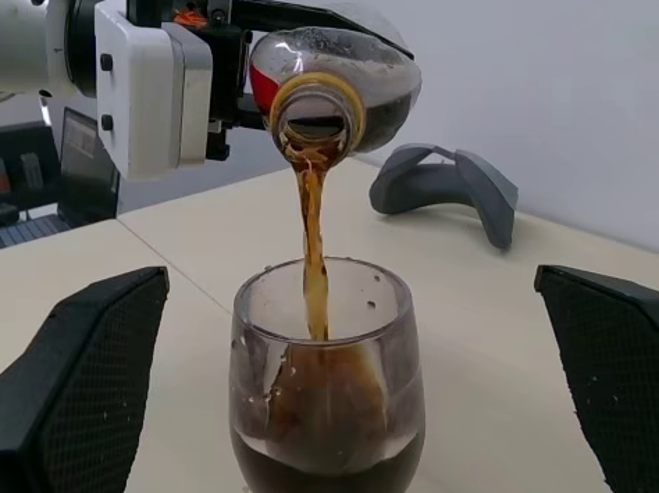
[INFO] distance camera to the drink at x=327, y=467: 8 inches
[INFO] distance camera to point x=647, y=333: 3 inches
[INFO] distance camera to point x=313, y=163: 7 inches
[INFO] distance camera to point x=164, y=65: 7 inches
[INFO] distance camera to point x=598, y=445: 3 inches
